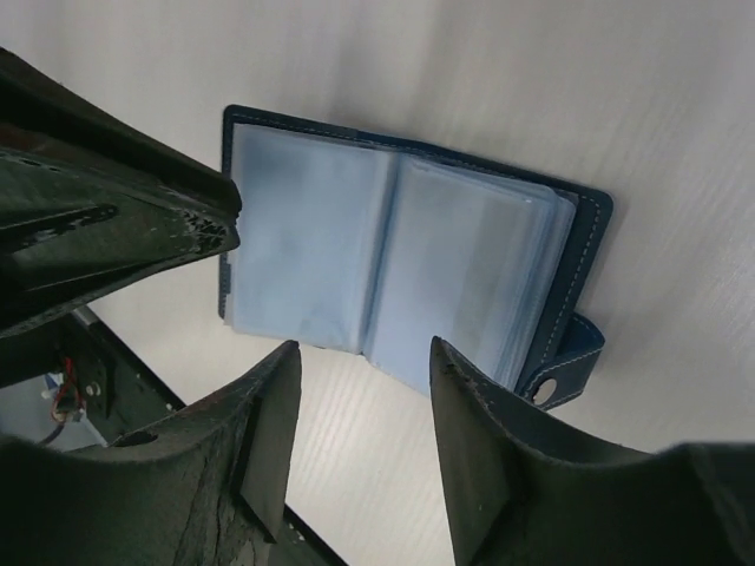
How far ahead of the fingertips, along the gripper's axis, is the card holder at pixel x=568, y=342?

Around 1 centimetre to go.

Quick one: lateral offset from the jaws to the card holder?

Approximately 7 centimetres right.

